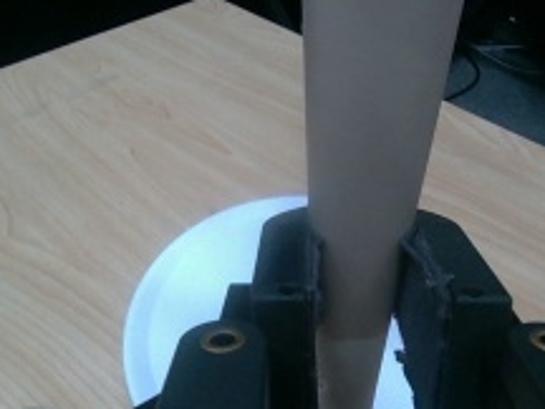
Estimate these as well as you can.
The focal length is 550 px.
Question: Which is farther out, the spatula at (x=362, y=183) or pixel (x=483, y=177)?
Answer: pixel (x=483, y=177)

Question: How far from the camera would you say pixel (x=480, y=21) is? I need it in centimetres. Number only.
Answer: 196.0

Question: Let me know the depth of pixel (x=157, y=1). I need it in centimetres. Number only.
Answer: 166.7

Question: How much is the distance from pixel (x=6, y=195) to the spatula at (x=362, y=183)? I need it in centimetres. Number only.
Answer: 36.8

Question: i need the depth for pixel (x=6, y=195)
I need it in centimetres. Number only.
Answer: 39.1

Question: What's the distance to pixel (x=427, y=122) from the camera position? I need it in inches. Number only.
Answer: 3.0

